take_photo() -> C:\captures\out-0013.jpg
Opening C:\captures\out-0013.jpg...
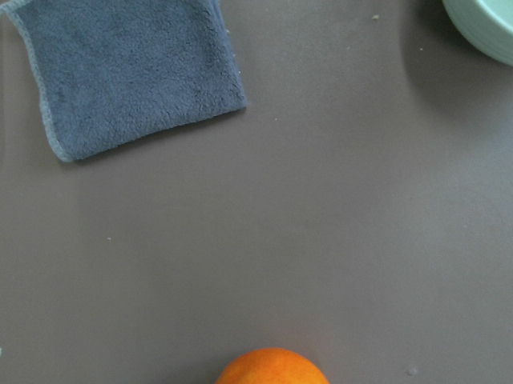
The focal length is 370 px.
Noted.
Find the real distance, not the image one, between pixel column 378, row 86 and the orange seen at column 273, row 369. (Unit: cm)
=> Around 17.8 centimetres.
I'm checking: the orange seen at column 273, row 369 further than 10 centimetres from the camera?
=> Yep.
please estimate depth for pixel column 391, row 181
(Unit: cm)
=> Around 23.1 centimetres.
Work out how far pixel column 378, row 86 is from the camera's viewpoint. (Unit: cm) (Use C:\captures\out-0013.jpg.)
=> Around 23.7 centimetres.
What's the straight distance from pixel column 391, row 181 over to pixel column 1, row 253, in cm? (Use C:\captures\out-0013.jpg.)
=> Around 25.2 centimetres.
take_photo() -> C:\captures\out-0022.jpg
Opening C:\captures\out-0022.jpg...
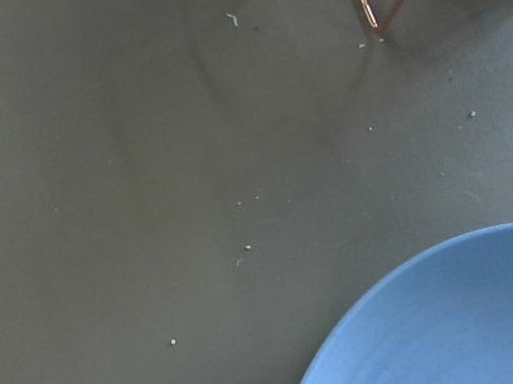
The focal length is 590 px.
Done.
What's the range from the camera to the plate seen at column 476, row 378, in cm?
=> Around 24.0 centimetres.
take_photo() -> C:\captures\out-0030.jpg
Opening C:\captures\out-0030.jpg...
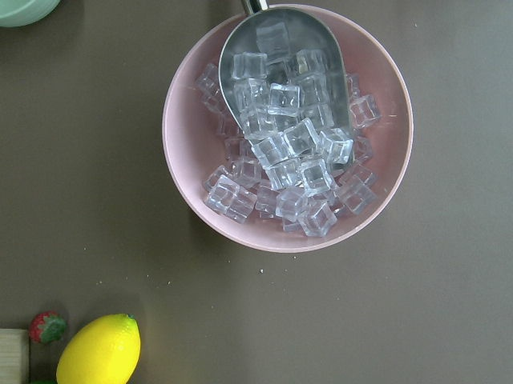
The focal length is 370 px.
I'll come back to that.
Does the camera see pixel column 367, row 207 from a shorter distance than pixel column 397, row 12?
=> Yep.
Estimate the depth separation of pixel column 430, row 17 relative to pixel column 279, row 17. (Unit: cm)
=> Around 10.2 centimetres.
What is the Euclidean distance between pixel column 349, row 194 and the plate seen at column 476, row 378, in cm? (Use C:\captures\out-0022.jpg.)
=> Around 9.2 centimetres.
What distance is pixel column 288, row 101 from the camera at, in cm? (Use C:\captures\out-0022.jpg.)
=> Around 26.7 centimetres.
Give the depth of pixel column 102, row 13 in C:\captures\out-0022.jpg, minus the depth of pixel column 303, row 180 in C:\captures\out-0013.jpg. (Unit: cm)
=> 3.7 centimetres.
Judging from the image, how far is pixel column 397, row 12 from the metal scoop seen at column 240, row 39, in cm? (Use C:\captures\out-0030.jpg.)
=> Around 20.1 centimetres.
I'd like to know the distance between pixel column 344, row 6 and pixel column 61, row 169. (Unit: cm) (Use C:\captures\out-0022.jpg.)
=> Around 15.1 centimetres.
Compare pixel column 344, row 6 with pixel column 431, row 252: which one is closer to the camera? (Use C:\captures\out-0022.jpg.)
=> Pixel column 431, row 252.
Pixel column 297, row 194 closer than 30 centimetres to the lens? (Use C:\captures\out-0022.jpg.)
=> Yep.
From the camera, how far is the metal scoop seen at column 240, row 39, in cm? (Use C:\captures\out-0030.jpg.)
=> Around 29.2 centimetres.
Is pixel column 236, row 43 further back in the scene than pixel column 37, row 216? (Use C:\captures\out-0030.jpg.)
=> Nope.
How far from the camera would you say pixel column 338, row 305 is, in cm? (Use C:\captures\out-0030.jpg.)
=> Around 38.6 centimetres.
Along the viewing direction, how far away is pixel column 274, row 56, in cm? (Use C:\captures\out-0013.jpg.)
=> Around 24.1 centimetres.
